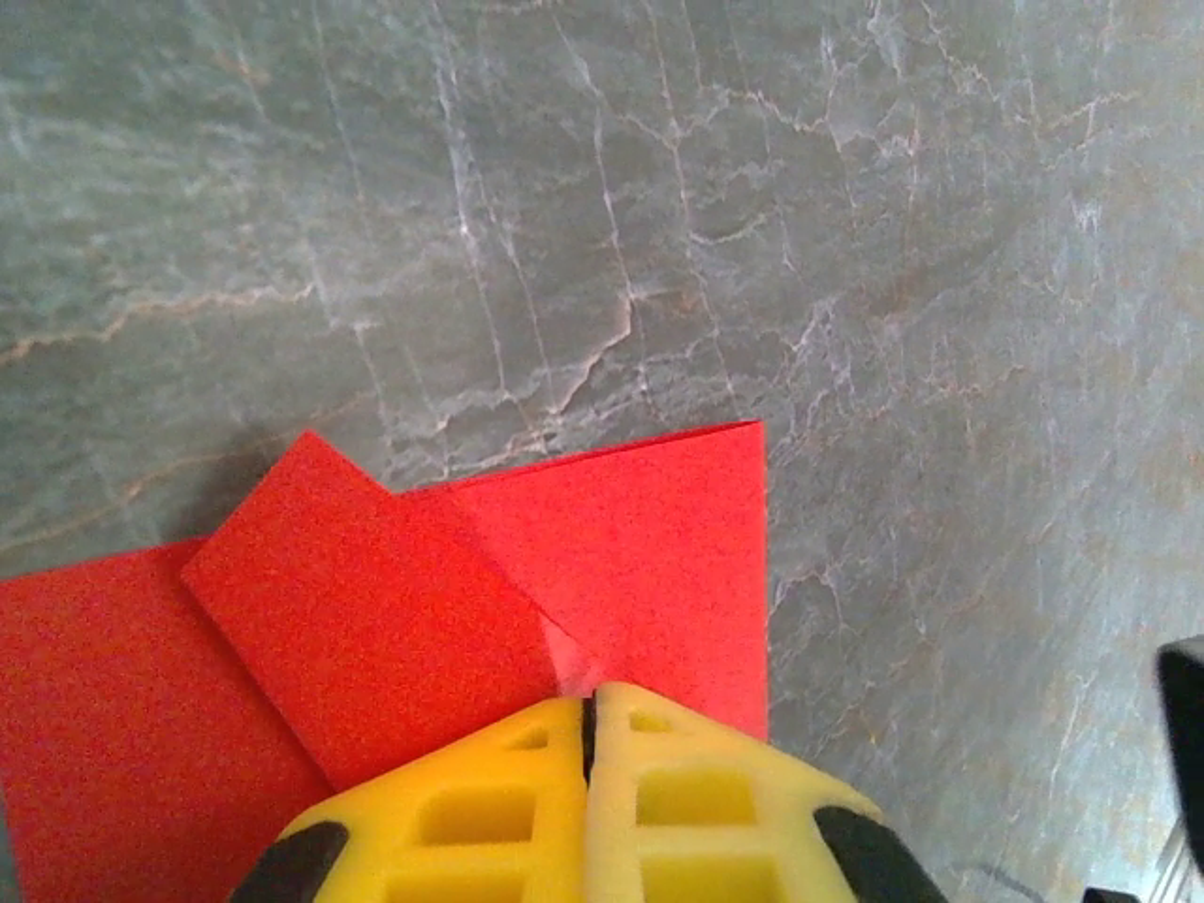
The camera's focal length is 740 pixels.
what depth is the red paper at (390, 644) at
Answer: 7.1 cm.
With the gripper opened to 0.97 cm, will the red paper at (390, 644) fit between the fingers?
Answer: No.
